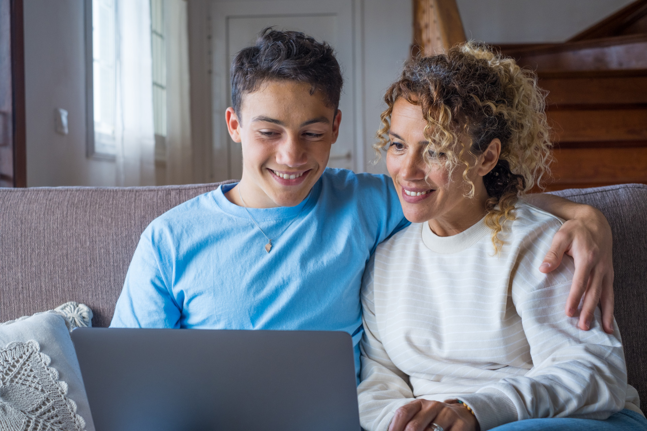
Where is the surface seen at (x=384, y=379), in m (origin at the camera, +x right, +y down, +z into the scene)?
(0.13, 0.34, 1.07)

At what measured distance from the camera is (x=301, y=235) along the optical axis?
114 cm

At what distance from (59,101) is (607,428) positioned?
2.53 m

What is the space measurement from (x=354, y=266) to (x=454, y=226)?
9.1 inches

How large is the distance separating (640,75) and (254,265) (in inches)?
95.4

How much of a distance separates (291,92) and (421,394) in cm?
67

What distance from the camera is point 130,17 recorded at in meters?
2.89

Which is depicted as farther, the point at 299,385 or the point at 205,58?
the point at 205,58

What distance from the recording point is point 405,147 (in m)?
1.05

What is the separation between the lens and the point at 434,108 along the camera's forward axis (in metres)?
0.99

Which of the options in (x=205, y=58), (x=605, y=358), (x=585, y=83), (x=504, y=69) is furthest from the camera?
(x=205, y=58)

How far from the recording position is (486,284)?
985mm

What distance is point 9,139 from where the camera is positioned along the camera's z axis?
6.81ft

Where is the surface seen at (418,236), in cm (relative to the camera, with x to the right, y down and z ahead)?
(21, 5, 113)

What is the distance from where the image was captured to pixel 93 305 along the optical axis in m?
1.28

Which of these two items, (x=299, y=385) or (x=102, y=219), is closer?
(x=299, y=385)

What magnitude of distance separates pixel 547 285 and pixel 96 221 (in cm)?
106

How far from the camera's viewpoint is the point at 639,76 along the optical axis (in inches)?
102

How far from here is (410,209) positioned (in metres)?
1.04

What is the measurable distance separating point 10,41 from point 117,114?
81cm

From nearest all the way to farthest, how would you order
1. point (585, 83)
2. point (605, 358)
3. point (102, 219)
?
point (605, 358) → point (102, 219) → point (585, 83)

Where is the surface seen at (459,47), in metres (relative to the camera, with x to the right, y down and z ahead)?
(0.29, -0.36, 1.10)

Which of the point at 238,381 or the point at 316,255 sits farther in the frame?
the point at 316,255
